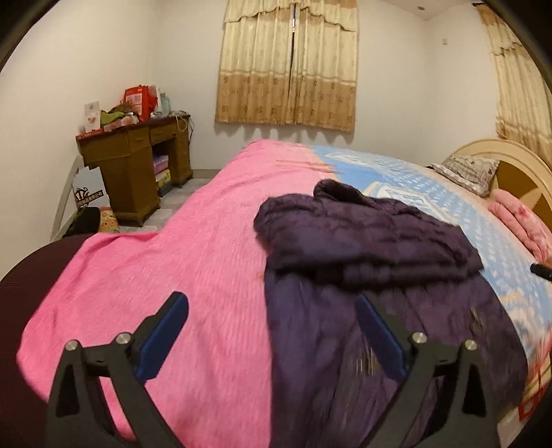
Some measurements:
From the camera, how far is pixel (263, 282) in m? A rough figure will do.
I'd estimate 0.28 metres.

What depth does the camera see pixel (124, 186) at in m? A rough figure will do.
About 1.24 metres from the camera.

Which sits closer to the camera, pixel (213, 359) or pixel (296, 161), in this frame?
The closer one is pixel (213, 359).

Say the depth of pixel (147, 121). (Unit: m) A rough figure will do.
Somewhere near 1.26 metres.

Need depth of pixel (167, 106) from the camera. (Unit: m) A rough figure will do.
Looks like 1.77 metres.

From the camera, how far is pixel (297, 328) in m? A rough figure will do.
I'd estimate 0.20 metres.

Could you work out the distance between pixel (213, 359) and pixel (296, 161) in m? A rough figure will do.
Straight line: 0.87 metres.

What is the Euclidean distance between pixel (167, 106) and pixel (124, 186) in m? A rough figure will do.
My estimate is 1.16 metres.

